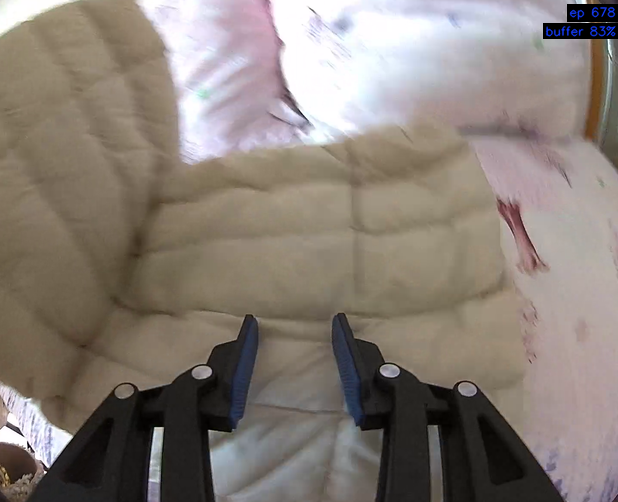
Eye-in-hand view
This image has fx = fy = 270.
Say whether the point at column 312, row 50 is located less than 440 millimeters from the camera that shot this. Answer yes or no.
Yes

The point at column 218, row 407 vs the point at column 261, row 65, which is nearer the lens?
point at column 218, row 407

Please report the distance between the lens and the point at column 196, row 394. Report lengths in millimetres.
60

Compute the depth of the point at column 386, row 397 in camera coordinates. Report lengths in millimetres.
66

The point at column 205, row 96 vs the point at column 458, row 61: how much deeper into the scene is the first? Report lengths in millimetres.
107

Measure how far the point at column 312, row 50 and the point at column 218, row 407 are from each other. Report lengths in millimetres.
417

